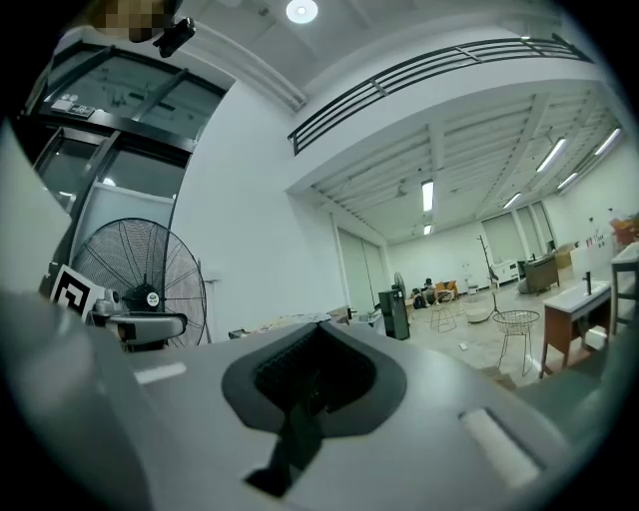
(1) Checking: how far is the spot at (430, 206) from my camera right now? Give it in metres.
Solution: About 2.66 m from the camera.
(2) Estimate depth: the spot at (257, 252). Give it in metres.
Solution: It's roughly 1.39 m from the lens.
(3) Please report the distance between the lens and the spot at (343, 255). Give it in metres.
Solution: The spot at (343, 255) sits about 3.21 m away.
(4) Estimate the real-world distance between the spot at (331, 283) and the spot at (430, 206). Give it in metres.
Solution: Close to 2.60 m.
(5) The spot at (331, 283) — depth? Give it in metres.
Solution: Depth: 2.29 m.
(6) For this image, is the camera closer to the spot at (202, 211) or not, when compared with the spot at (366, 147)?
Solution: yes
